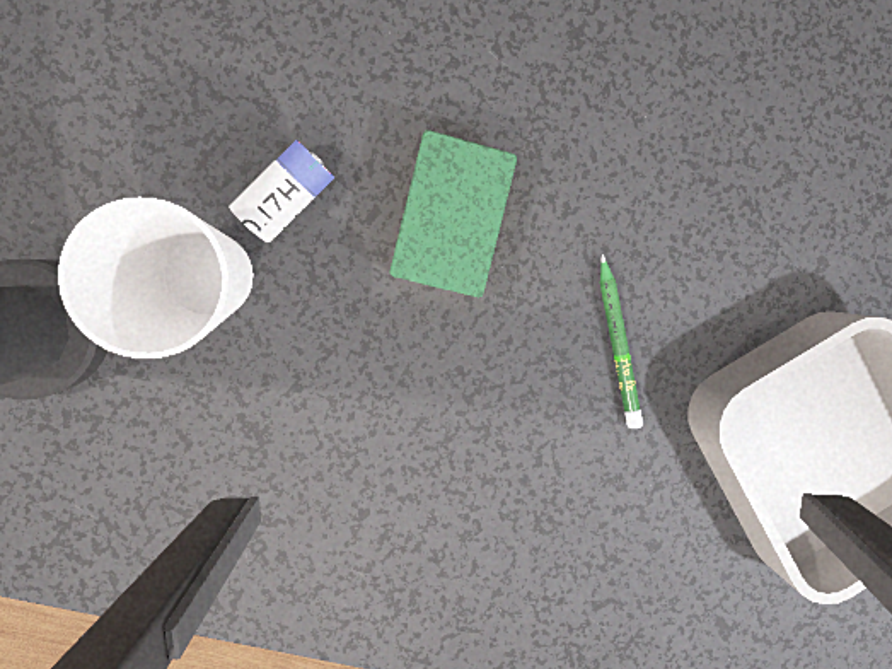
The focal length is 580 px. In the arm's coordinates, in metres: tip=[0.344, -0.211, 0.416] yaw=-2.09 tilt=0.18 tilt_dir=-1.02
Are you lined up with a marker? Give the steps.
Marker: pixel (619, 347)
Going straight down, the gripper lands at: (443, 316)
Gap right in the image ≈ 0.126 m
Gap up in the image ≈ -0.023 m
Image right, in the arm's axes = (cos(yaw), sin(yaw)) = (cos(-2.09), sin(-2.09)) = (-0.496, -0.868)
Image up, in the arm's axes = (-sin(yaw), cos(yaw)) = (0.868, -0.496)
Move = gap right × image right + gap up × image up = 0.126 × (-0.496, -0.868) + (-0.023) × (0.868, -0.496) = (-0.082, -0.098) m
Goal = tip + move = (0.344, -0.211) + (-0.082, -0.098) = (0.262, -0.309) m
Distance to move = √((-0.082)² + (-0.098)²) = 0.128 m
Lined up (within 0.02 m)? 0.128 ≥ 0.02, so no
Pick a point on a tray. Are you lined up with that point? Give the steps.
Tray: pixel (828, 441)
Going straight down, the gripper lands at: (443, 316)
Gap right in the image ≈ 0.296 m
Gap up in the image ≈ -0.098 m
Image right, in the arm's axes = (cos(yaw), sin(yaw)) = (cos(-2.09), sin(-2.09)) = (-0.496, -0.868)
Image up, in the arm's axes = (-sin(yaw), cos(yaw)) = (0.868, -0.496)
Move = gap right × image right + gap up × image up = 0.296 × (-0.496, -0.868) + (-0.098) × (0.868, -0.496) = (-0.232, -0.208) m
Goal = tip + move = (0.344, -0.211) + (-0.232, -0.208) = (0.112, -0.419) m
Distance to move = √((-0.232)² + (-0.208)²) = 0.312 m
Lined up (within 0.02 m)? 0.312 ≥ 0.02, so no
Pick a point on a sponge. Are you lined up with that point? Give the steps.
Sponge: pixel (452, 214)
Going straight down, the gripper lands at: (443, 316)
Gap right in the image ≈ 0.005 m
Gap up in the image ≈ 0.070 m
Image right, in the arm's axes = (cos(yaw), sin(yaw)) = (cos(-2.09), sin(-2.09)) = (-0.496, -0.868)
Image up, in the arm's axes = (-sin(yaw), cos(yaw)) = (0.868, -0.496)
Move = gap right × image right + gap up × image up = 0.005 × (-0.496, -0.868) + 0.070 × (0.868, -0.496) = (0.058, -0.039) m
Goal = tip + move = (0.344, -0.211) + (0.058, -0.039) = (0.402, -0.250) m
Distance to move = √(0.058² + (-0.039)²) = 0.070 m
Lined up (within 0.02 m)? 0.070 ≥ 0.02, so no
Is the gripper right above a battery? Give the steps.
Battery: pixel (282, 191)
Going straight down, the gripper lands at: (443, 316)
Gap right in the image ≈ -0.102 m
Gap up in the image ≈ 0.081 m
Image right, in the arm's axes = (cos(yaw), sin(yaw)) = (cos(-2.09), sin(-2.09)) = (-0.496, -0.868)
Image up, in the arm's axes = (-sin(yaw), cos(yaw)) = (0.868, -0.496)
Move = gap right × image right + gap up × image up = -0.102 × (-0.496, -0.868) + 0.081 × (0.868, -0.496) = (0.121, 0.048) m
Goal = tip + move = (0.344, -0.211) + (0.121, 0.048) = (0.465, -0.163) m
Distance to move = √(0.121² + 0.048²) = 0.130 m
Lined up (within 0.02 m)? 0.130 ≥ 0.02, so no
